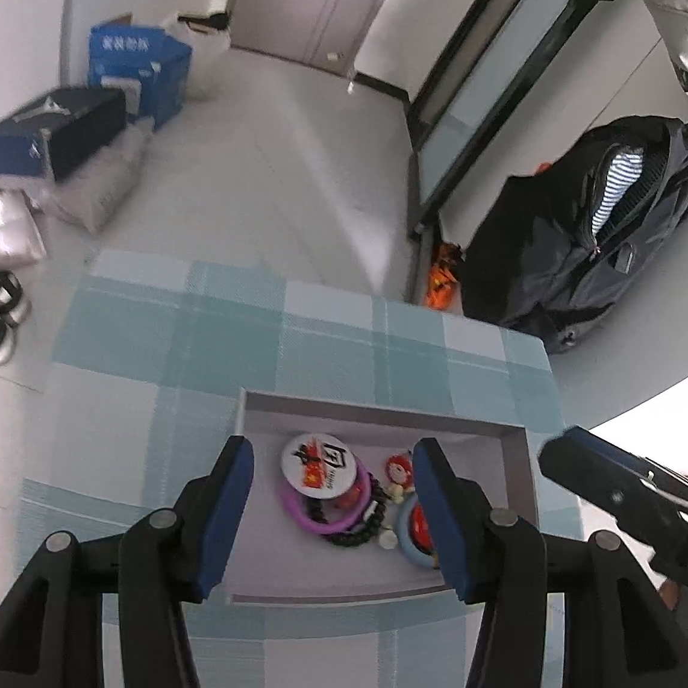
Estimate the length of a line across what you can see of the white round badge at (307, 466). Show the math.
True size ≈ 4.2 cm
Opposite edges: (281, 466), (356, 466)
Size in the image = 356 − 281 = 75 px
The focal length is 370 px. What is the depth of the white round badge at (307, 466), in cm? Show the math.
Depth = focal length × true size ÷ size in the image = 370 × 4.2 ÷ 75 = 20.7 cm
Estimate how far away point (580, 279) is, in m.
0.40
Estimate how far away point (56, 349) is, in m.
0.19
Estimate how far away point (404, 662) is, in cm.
17.5
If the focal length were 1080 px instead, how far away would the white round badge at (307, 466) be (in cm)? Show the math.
Depth = focal length × true size ÷ size in the image = 1080 × 4.2 ÷ 75 = 60.5 cm
